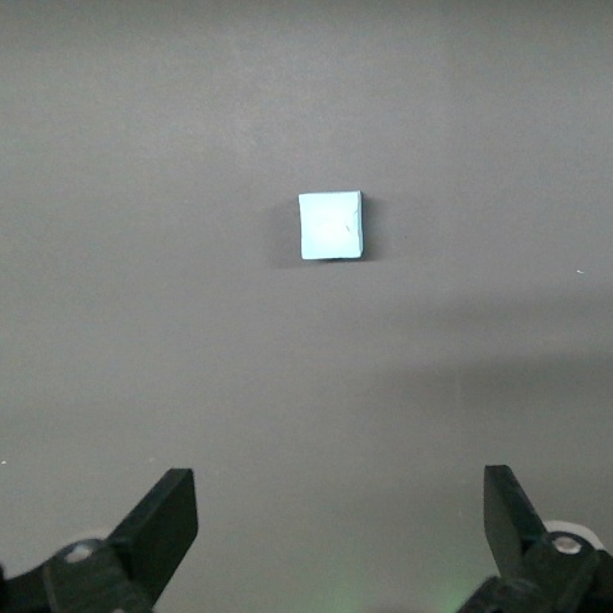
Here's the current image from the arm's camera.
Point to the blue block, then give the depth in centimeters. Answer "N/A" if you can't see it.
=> (331, 225), 48 cm
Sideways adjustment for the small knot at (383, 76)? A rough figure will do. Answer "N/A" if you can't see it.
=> N/A
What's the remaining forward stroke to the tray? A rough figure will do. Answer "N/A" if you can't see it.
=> N/A
